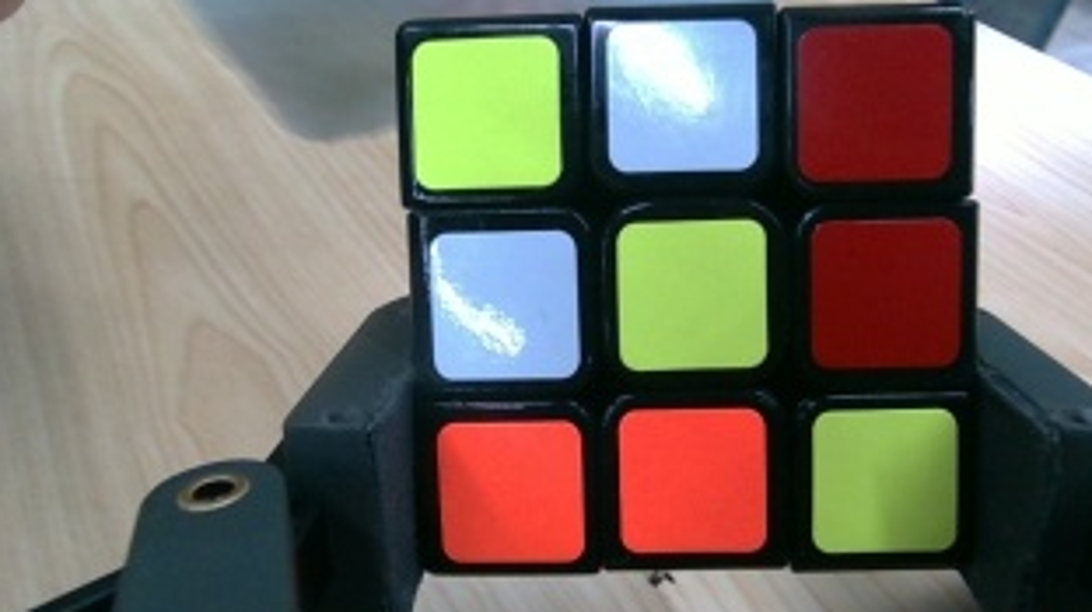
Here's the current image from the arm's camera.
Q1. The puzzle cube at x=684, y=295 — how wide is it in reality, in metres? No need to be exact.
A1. 0.06

